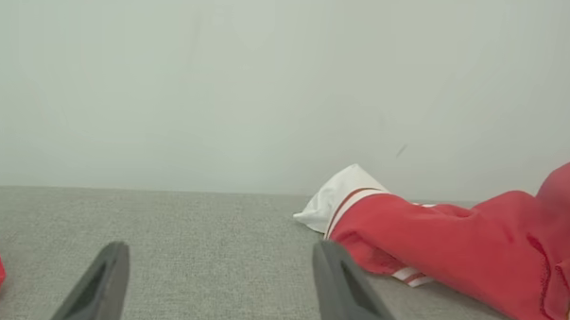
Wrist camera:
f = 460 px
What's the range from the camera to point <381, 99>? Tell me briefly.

60.8 cm, roughly.

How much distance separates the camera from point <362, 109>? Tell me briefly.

Depth: 60.8 cm.

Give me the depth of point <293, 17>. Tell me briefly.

Maybe 55.9 cm.

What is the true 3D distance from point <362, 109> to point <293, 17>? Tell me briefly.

approx 13.9 cm

